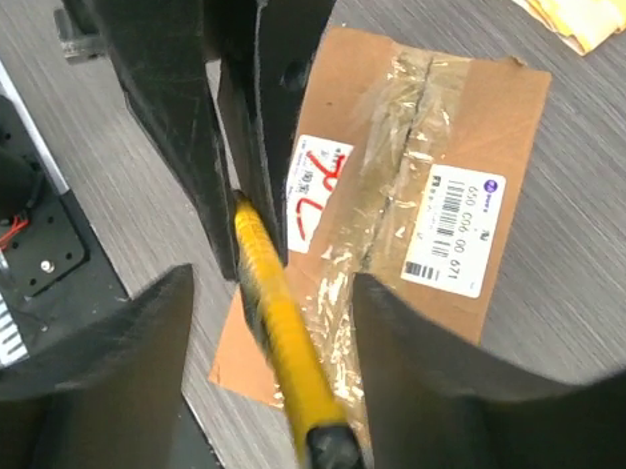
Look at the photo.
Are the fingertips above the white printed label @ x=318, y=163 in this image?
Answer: no
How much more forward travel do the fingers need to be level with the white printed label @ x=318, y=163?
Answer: 0.162 metres
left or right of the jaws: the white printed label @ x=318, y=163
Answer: right
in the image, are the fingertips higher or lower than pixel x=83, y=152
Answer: lower
